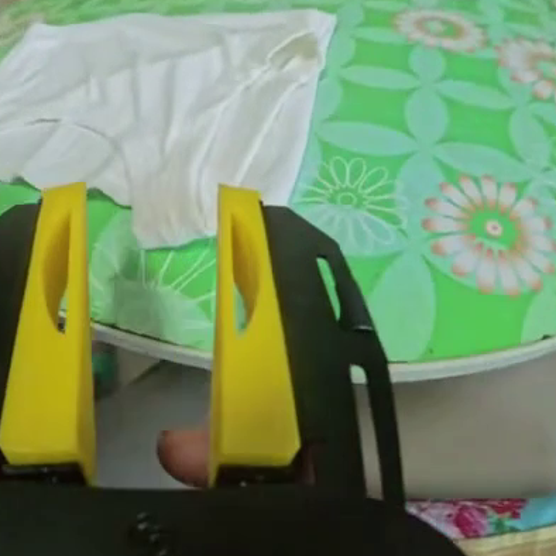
(1) Please tell me the depth of point (298,391) as seen from the camera. In centimeters, please. A rough figure will do. Reply in plain English.
Solution: 8cm or so.
(2) Kindly provide the distance between point (488,37) and point (24,71). In centimeters, please. A rough figure will do. Reply in plain English.
Solution: Looks like 49cm.
(3) What distance separates point (24,71) from the camera in centimeters? A rough figure will do. Reply in plain English.
Solution: That's 34cm.
(4) Point (488,37): more than 50cm from the lens or not?
Solution: No
